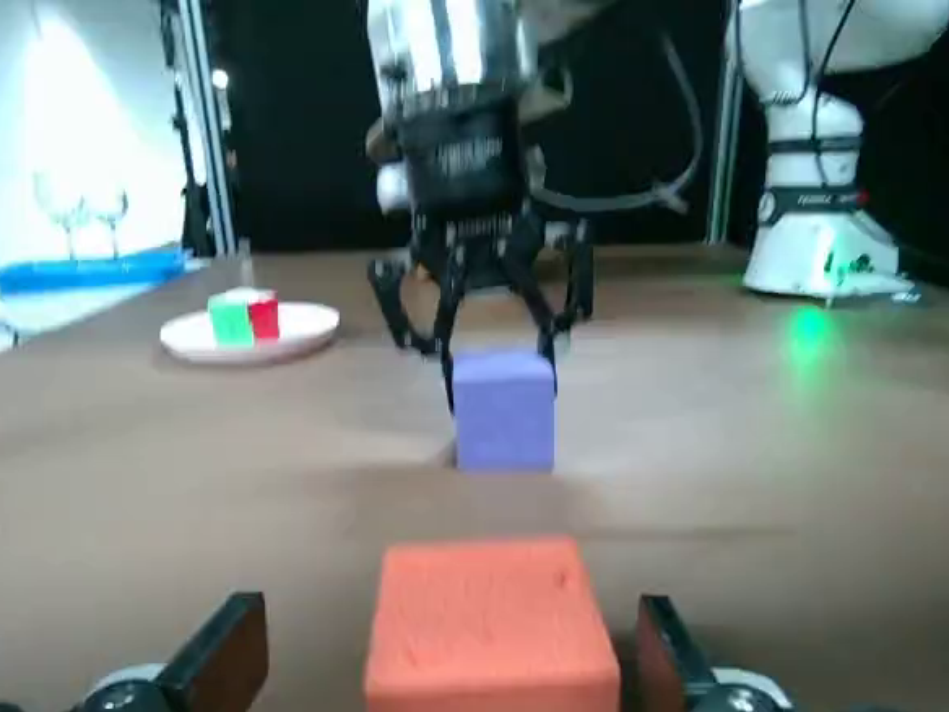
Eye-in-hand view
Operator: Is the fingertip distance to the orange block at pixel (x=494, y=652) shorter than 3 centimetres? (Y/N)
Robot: Y
